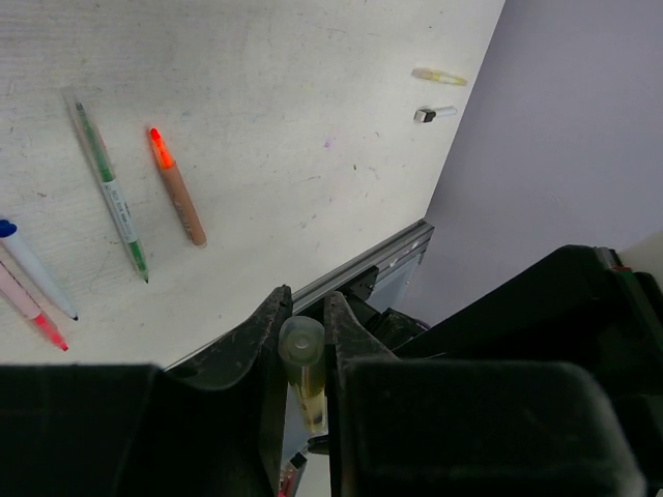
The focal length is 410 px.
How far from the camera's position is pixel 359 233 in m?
0.559

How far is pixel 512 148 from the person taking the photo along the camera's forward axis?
2.112 ft

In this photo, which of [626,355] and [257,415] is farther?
[626,355]

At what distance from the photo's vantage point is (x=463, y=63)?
1.771 feet

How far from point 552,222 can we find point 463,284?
0.205m

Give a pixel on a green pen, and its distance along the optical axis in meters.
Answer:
(109,196), 0.238 meters

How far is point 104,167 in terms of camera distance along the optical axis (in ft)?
0.744

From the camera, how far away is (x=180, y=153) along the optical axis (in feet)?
0.889

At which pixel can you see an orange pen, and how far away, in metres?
(177, 187), 0.273 metres

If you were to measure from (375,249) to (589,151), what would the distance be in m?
0.339

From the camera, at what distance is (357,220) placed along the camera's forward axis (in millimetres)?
532

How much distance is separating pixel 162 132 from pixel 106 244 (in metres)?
0.082

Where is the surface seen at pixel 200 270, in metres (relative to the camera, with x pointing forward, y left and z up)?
(0.346, 0.105, -0.016)

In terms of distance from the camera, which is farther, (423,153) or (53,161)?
(423,153)

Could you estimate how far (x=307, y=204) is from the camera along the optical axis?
1.381 feet

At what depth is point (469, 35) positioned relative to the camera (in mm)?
512

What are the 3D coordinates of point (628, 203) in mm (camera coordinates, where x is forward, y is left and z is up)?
(573, -434, 70)

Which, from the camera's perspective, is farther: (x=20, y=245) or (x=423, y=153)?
(x=423, y=153)

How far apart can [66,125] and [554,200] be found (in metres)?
0.651
